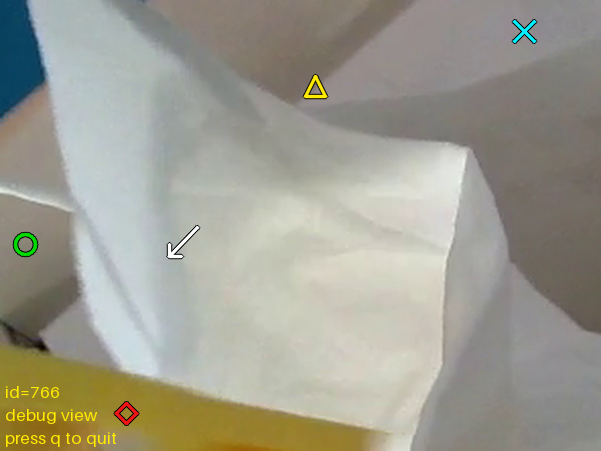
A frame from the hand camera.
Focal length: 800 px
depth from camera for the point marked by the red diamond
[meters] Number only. 0.065
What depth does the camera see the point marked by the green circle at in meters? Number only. 0.720
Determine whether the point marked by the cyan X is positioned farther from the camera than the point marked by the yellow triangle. No.
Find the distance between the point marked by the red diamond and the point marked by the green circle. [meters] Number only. 0.690
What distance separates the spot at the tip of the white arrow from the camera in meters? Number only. 0.167
